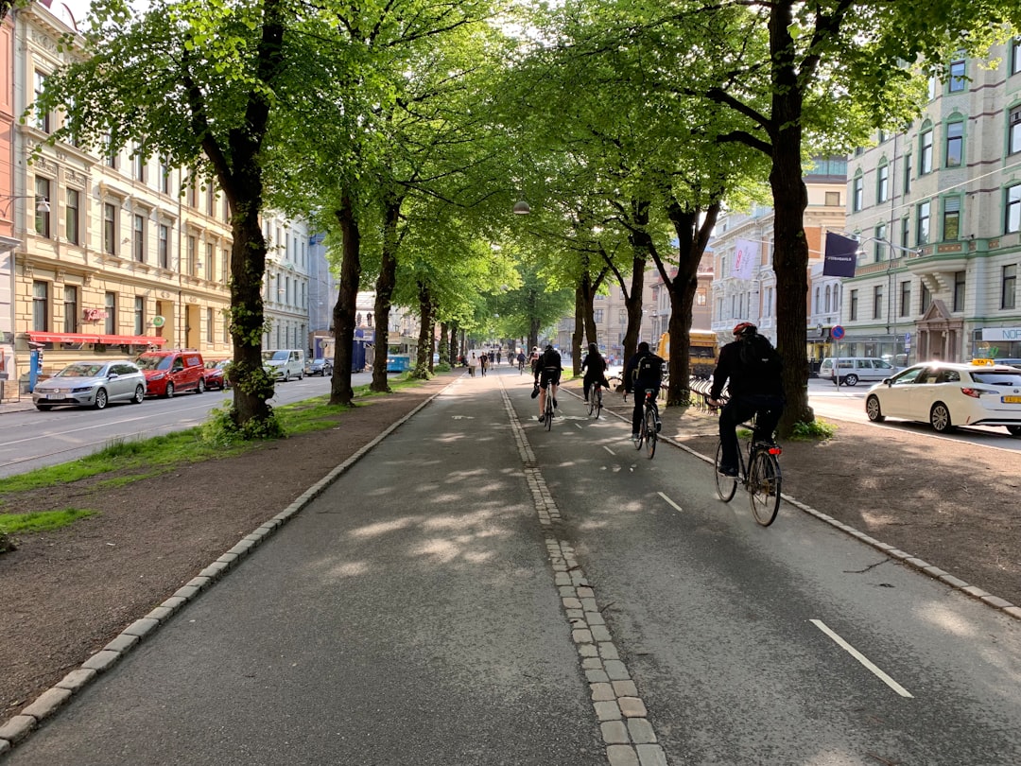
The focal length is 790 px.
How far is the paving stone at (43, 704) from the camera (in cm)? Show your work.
Edge pixels: (31, 718), (67, 688)
Physical size ≈ 21.5 cm
Size in pixels = √((67 - 31)² + (718 - 688)²) = 47 px
Depth = focal length · physical size / size in pixels = 790 · 21.5 / 47 = 361.4 cm
